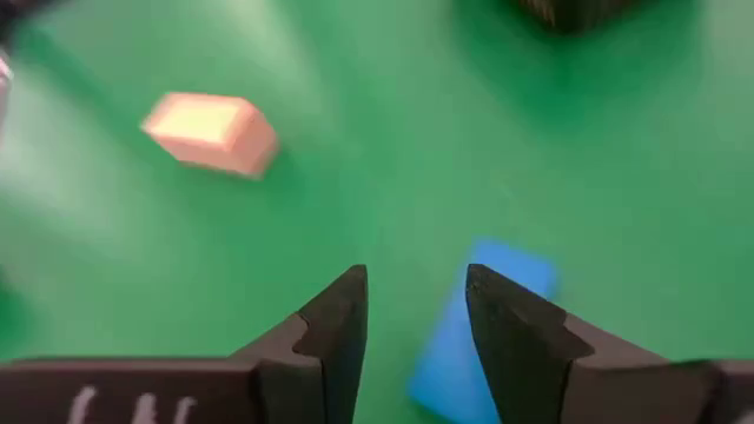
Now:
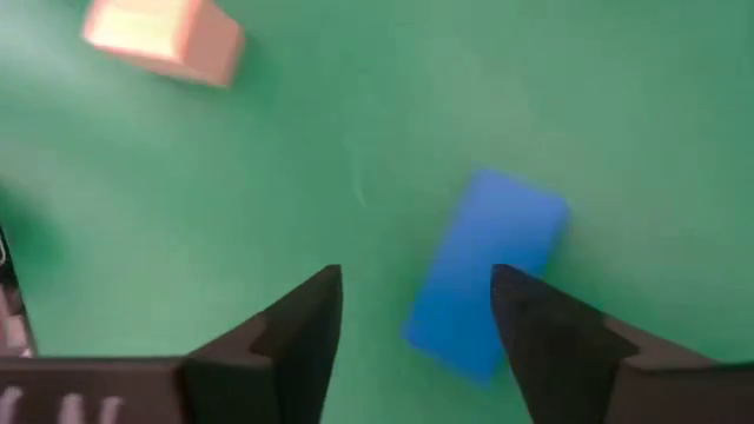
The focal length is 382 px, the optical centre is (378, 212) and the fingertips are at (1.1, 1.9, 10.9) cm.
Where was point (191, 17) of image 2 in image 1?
[244, 117]
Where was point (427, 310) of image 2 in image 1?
[427, 368]
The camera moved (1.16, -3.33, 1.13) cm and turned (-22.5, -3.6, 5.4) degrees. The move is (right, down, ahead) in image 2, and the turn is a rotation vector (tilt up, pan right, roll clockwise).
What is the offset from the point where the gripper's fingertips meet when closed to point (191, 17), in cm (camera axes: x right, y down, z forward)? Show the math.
Same point in image 1: (244, 117)
Lens distortion: small
Corrected for the turn = (244, 117) rotated by (22.5, 3.6, -5.4) degrees = (230, -49)
Shift in y = -49 - 17 = -66 px
Pixels from centre = -49 - 212 = -261 px
Depth = (focal length * move down - pixels from centre * move ahead) / shift = (382 * (-3.33) - (-261) * 1.13) / (-66) = (-1272.06 - (-294.93)) / (-66) = -977.13 / (-66) = 14.8 cm
Right of the camera ≈ -7.3 cm
Down from the camera ≈ -7.7 cm
From the fingertips = (right, down, depth) - fingertips = (-7.3, -7.7, 14.8) - (1.1, 1.9, 10.9) = (-8.4, -9.6, 3.9) cm
Would the fingertips close on that exact spot? no
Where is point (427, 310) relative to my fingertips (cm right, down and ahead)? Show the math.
Same point in image 1: (427, 368)
Lens distortion: small
Corrected for the turn = (427, 368) rotated by (22.5, 3.6, -5.4) degrees = (454, 205)
Shift in y = 205 - 310 = -105 px
Pixels from centre = 205 - 212 = -7 px
Depth = (focal length * move down - pixels from centre * move ahead) / shift = (382 * (-3.33) - (-7) * 1.13) / (-105) = (-1272.06 - (-7.91)) / (-105) = -1264.15 / (-105) = 12.0 cm
Right of the camera = (x - centre x) * depth / focal length = (427 - 378) * 12.0 / 382 = 1.5 cm
Down from the camera = (y - centre y) * depth / focal length = (310 - 212) * 12.0 / 382 = 3.1 cm
From the fingertips = (right, down, depth) - fingertips = (1.5, 3.1, 12.0) - (1.1, 1.9, 10.9) = (0.4, 1.2, 1.1) cm
Would the fingertips close on that exact spot? maybe
